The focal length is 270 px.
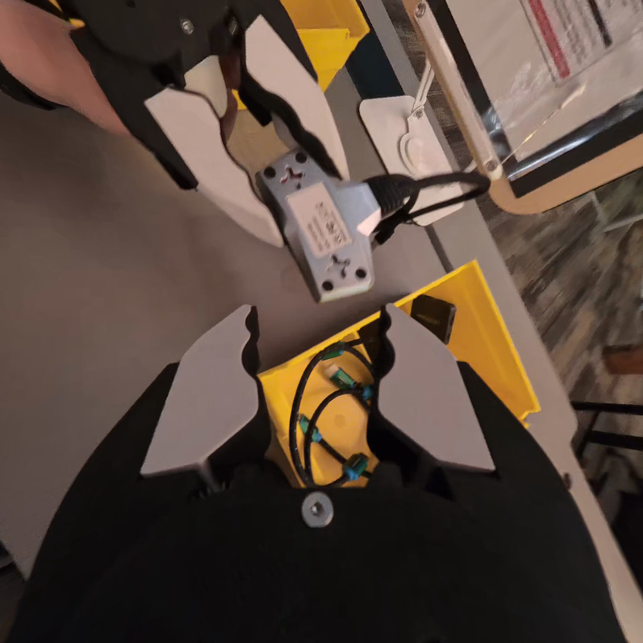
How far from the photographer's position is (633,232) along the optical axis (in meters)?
3.28

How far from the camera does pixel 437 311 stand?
1.161 feet

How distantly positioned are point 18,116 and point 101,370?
0.782 feet

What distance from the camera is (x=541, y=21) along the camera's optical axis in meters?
0.27

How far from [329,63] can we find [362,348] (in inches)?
14.18

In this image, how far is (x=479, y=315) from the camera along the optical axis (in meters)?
0.36

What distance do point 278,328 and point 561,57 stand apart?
0.40 m

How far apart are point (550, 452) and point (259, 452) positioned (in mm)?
675

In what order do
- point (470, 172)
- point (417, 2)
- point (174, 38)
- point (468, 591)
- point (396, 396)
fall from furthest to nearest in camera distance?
point (417, 2), point (470, 172), point (174, 38), point (396, 396), point (468, 591)

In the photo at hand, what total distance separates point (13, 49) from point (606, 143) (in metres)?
0.49

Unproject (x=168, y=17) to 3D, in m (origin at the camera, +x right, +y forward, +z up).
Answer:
(-0.070, 0.124, 0.140)

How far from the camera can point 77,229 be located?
0.806 feet

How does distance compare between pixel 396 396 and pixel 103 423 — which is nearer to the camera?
pixel 396 396

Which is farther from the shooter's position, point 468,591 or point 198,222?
point 198,222

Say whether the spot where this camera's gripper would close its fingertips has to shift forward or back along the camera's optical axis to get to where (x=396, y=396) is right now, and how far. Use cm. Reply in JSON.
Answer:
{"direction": "back", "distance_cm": 6.7}

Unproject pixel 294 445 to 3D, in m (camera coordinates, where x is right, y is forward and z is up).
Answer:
(-0.022, 0.217, -0.099)

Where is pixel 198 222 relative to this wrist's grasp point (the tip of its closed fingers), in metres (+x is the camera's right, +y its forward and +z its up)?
(-0.133, 0.150, 0.102)

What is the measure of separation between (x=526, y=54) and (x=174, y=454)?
1.497 ft

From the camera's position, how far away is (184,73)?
14.3 cm

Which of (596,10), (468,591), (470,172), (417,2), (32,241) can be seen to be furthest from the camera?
(417,2)

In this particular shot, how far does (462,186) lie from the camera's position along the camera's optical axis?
49.8 centimetres

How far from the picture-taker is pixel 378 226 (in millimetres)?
252

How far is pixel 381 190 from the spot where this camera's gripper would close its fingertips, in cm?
8.9

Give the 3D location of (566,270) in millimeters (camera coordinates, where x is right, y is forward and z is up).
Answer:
(2079, 2293, 434)

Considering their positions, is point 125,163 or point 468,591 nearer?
point 468,591

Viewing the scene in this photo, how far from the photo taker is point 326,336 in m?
0.34

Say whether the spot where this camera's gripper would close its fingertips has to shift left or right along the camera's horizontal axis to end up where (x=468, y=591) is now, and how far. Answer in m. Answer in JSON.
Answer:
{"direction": "right", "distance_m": 0.024}
